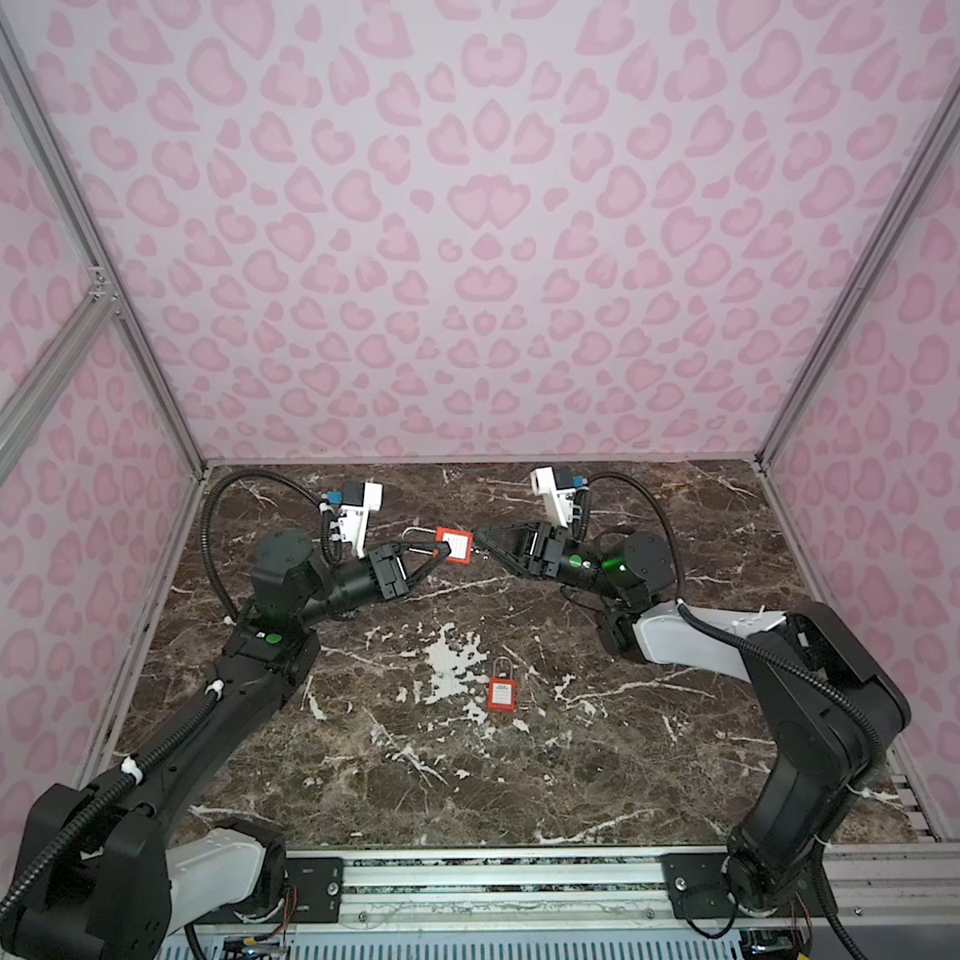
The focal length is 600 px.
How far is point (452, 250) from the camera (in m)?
0.942
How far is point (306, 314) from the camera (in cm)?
101.7
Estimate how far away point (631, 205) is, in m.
0.892
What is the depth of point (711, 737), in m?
0.872
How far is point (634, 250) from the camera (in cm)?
94.2
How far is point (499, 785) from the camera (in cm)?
83.2
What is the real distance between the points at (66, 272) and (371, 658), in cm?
73.4
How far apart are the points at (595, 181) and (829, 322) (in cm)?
48.7
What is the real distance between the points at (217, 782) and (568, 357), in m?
0.889
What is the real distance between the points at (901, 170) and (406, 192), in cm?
70.4
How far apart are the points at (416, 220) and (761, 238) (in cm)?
53.2
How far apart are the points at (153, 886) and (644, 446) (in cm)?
111.3
